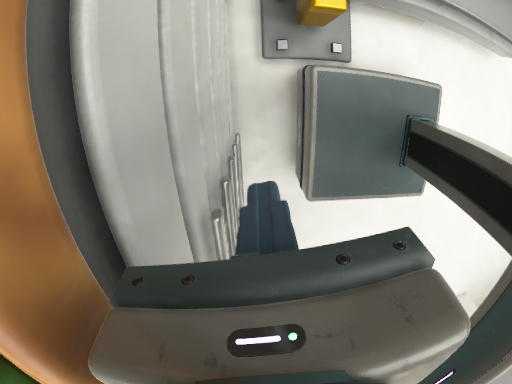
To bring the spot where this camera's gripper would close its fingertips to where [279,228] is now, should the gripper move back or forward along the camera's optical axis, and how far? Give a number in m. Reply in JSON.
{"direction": "back", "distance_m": 0.056}

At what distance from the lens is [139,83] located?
139 millimetres

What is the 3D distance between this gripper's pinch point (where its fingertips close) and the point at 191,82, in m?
0.20

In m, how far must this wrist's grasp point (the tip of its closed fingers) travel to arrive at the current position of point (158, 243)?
0.09

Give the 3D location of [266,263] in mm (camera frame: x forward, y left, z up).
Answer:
(73, -3, -23)

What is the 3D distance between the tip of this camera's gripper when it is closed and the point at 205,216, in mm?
208

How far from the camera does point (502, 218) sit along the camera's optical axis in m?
0.28

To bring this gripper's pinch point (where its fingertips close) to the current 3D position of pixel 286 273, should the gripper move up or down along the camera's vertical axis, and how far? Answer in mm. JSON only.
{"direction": "down", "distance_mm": 23}

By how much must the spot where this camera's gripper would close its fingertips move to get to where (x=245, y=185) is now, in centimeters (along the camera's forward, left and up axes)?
(83.7, 5.1, 3.0)

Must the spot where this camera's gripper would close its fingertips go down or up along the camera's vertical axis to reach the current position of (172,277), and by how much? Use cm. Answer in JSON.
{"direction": "down", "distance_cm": 2.7}

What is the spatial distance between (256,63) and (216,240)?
2.298 feet

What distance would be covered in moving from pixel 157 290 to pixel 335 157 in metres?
0.69

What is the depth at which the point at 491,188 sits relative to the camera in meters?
0.32

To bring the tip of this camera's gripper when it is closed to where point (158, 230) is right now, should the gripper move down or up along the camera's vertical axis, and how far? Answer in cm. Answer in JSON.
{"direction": "down", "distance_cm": 2.9}

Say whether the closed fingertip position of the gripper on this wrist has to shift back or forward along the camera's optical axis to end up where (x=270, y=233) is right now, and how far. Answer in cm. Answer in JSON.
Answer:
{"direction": "back", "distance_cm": 5.6}

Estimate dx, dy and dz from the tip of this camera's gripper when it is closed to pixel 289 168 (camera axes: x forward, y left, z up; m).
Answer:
(0.804, -0.135, 0.100)

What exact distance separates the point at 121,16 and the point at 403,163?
32.22 inches

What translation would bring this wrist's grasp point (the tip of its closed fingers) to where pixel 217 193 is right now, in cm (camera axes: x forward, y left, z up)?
(30.4, 8.4, -0.1)

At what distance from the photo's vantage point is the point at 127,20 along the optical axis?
0.352 ft

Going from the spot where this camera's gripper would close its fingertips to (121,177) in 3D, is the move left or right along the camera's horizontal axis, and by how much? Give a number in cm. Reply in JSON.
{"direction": "left", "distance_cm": 8.6}
